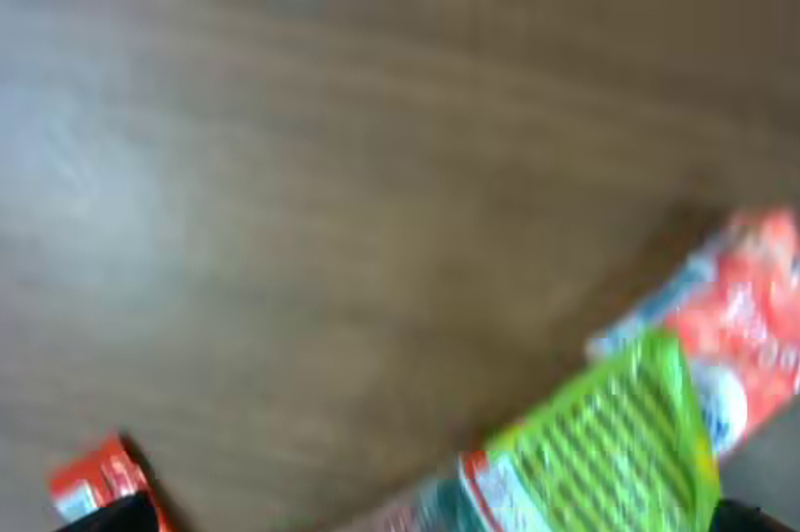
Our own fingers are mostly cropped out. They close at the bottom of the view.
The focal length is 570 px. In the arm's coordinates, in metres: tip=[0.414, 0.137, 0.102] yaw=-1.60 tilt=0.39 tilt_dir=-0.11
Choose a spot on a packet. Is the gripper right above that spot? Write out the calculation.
Packet: at (760, 309)
Where the gripper would land: (421, 400)
Offset right in the image ≈ 0.103 m
Offset up in the image ≈ 0.035 m
Image right, in the arm's axes = (cos(yaw), sin(yaw)) = (cos(-1.60), sin(-1.60)) = (-0.029, -1.000)
Image up, in the arm's axes = (-sin(yaw), cos(yaw)) = (1.000, -0.029)
Move = offset right · image right + offset up · image up = 0.103 · (-0.029, -1.000) + 0.035 · (1.000, -0.029) = (0.032, -0.104) m
Target = tip + move = (0.414, 0.137) + (0.032, -0.104) = (0.446, 0.033) m
Length of the move = √(0.032² + (-0.104)²) = 0.109 m
Lined up (within 0.02 m)? 0.109 ≥ 0.02, so no
